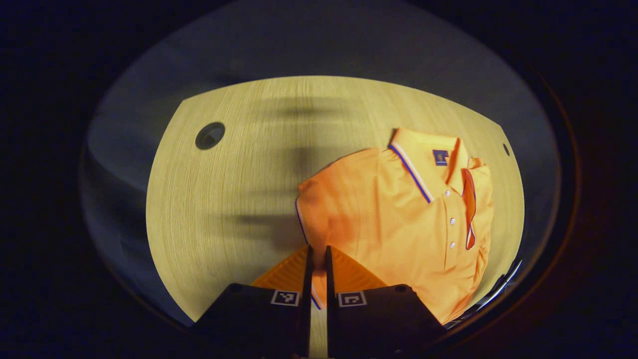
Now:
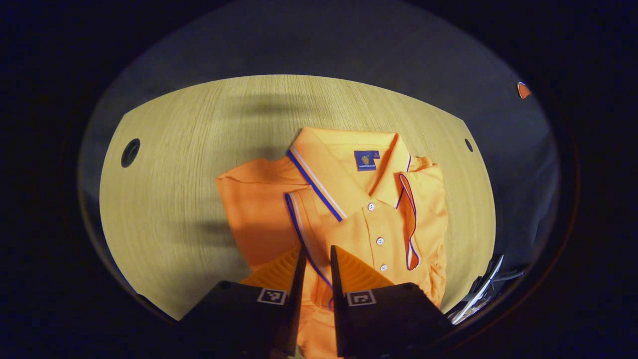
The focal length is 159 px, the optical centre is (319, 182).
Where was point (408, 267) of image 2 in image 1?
[467, 247]
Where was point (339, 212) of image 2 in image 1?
[429, 195]
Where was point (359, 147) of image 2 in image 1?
[435, 147]
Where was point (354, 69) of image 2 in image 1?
[420, 79]
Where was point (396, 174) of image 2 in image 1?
[462, 169]
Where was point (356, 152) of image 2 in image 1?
[433, 151]
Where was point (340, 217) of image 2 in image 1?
[429, 199]
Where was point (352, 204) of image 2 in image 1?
[436, 190]
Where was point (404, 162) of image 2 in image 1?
[465, 161]
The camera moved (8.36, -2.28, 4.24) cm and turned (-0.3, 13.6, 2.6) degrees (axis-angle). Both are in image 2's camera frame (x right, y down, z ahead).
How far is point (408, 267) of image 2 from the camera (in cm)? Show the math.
Same point in image 1: (467, 247)
Lens distortion: too large to triangulate
Estimated depth ≈ 16.5 cm
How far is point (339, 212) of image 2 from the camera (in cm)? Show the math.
Same point in image 1: (429, 195)
Lens distortion: too large to triangulate
Estimated depth ≈ 17.2 cm
